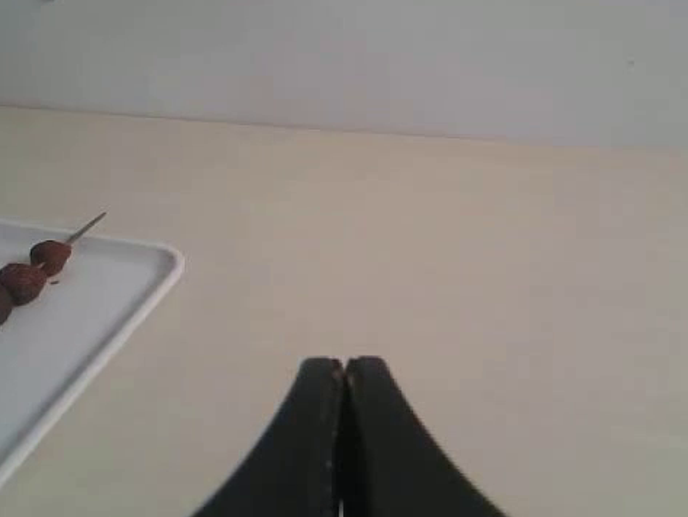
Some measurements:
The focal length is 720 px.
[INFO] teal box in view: No.
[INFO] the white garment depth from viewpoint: No white garment in this image.
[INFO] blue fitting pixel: Not in frame.
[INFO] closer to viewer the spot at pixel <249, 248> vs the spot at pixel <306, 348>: The spot at pixel <306, 348>.
